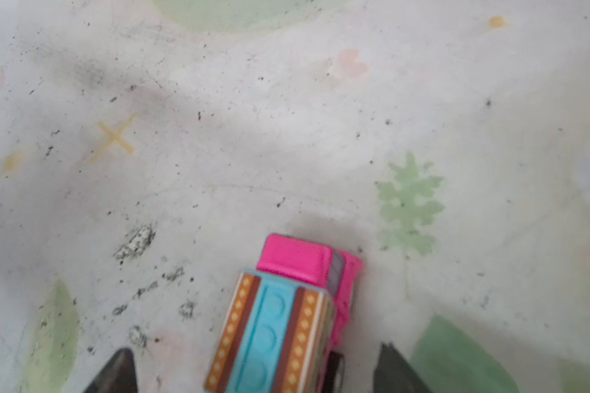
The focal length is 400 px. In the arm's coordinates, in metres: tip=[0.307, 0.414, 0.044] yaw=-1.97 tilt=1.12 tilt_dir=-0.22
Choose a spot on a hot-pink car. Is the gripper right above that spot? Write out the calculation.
Hot-pink car: pixel (281, 333)
Going straight down, the gripper lands at: (250, 370)
Offset right in the image: about 0.007 m
Offset up in the image: about 0.006 m
Image right, in the arm's axes = (cos(yaw), sin(yaw)) = (cos(-1.97), sin(-1.97)) = (-0.389, -0.921)
Image up, in the arm's axes = (-sin(yaw), cos(yaw)) = (0.921, -0.389)
Move = offset right * image right + offset up * image up = 0.007 * (-0.389, -0.921) + 0.006 * (0.921, -0.389) = (0.003, -0.009) m
New position = tip + move = (0.307, 0.414) + (0.003, -0.009) = (0.310, 0.405) m
Distance to move = sqrt(0.003^2 + (-0.009)^2) = 0.009 m
Lined up (within 0.02 m)? 0.009 < 0.02, so yes
